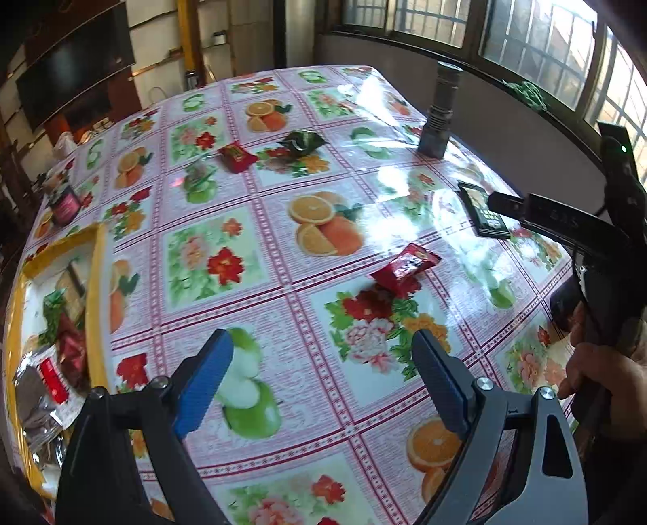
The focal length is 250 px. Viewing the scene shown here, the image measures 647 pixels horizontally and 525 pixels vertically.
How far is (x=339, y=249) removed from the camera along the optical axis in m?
0.226

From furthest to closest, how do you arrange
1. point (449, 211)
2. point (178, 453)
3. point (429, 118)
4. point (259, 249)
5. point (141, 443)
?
point (429, 118) > point (449, 211) > point (259, 249) > point (141, 443) > point (178, 453)

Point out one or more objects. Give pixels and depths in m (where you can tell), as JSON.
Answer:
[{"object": "small dark jar", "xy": [65, 204]}, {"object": "yellow tray", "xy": [97, 291]}, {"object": "red snack packet", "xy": [404, 271], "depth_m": 0.194}, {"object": "clear packet", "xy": [198, 176]}, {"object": "dark green packet", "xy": [303, 141], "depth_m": 0.281}]

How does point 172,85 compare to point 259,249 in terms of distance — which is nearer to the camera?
point 259,249

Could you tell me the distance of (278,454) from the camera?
13.0 cm

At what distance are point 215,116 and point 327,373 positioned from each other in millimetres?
411

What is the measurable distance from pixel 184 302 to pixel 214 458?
12.9cm

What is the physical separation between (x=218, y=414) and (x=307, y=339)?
0.089 m

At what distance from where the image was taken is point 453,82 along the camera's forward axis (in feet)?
0.740

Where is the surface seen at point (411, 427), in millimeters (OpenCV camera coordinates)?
(64, 114, 141)

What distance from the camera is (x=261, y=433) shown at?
0.138 meters

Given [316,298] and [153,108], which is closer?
[316,298]

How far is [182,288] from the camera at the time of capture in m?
0.197

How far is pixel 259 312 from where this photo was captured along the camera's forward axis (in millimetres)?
189

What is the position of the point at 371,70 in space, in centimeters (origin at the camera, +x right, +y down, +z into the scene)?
(11.9, -46.5, 44.6)

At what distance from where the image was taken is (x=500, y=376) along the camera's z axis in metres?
0.157

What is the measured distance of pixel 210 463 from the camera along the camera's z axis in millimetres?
120

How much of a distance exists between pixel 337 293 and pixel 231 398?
0.384 ft
